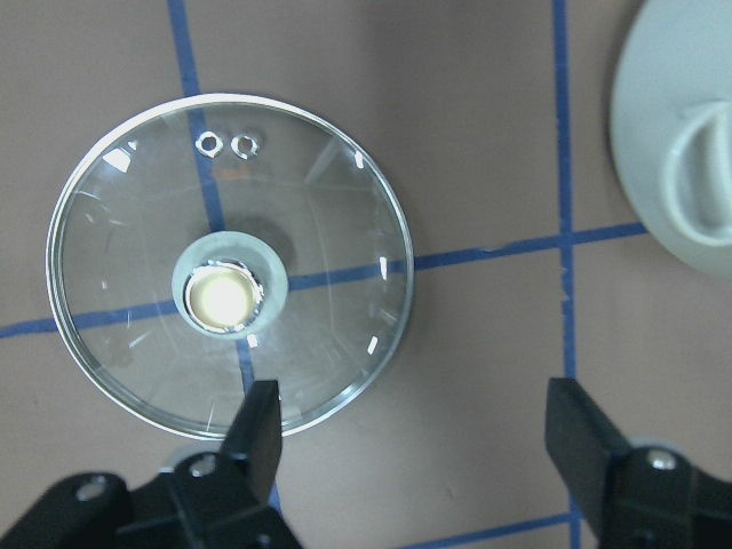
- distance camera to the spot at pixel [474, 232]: 38 centimetres
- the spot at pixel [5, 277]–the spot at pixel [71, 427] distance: 11 centimetres
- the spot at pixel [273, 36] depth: 33 centimetres
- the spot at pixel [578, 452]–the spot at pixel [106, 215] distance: 32 centimetres
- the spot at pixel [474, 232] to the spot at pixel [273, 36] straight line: 18 centimetres
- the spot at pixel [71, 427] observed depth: 37 centimetres
